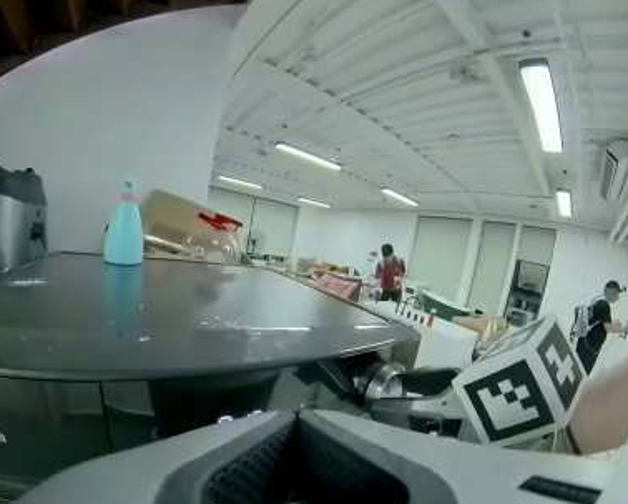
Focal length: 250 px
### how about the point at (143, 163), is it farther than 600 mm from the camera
Yes

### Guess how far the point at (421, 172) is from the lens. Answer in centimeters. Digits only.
409.9

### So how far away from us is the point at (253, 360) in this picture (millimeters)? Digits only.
178

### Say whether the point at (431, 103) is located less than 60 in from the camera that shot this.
No

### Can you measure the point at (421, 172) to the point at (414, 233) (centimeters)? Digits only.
170.9

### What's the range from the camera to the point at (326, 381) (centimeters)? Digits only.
22.0

